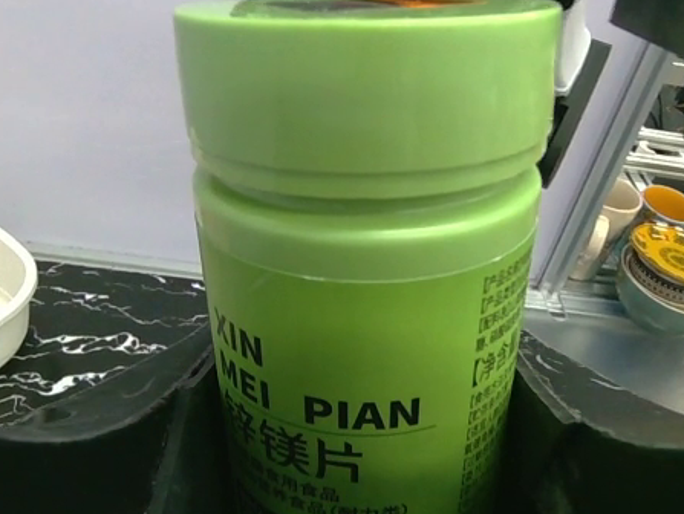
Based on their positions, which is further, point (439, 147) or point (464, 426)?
point (464, 426)

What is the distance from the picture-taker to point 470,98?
0.064 metres

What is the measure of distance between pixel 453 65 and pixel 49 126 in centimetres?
76.2

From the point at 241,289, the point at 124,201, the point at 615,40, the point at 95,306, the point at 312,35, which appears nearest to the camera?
the point at 312,35

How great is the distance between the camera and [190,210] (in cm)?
77.9

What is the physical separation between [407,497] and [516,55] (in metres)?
0.064

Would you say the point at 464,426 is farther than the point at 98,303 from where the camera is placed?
No

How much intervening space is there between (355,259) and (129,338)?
2.181ft

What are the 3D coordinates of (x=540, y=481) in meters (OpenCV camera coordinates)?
(0.028, 0.031, 0.083)

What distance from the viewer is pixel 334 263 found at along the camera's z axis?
72 mm

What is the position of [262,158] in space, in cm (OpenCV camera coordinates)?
(-0.9, -1.1, 6.8)

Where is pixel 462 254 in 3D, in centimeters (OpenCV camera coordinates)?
(1.5, 0.0, 7.3)

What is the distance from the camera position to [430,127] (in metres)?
0.064

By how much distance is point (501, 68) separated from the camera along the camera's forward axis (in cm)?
6.3

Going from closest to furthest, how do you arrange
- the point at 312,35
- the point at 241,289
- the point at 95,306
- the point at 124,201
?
the point at 312,35 < the point at 241,289 < the point at 95,306 < the point at 124,201

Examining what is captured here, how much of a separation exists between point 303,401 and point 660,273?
768 millimetres

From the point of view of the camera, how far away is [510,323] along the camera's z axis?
87 mm

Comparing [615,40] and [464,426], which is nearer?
[464,426]

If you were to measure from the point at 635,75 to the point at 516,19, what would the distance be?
2.247ft

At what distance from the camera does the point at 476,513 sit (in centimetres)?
10.0

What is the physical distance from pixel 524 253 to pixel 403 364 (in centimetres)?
2.3

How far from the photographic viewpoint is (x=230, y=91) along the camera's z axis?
0.220ft

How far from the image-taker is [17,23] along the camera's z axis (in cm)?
64.2
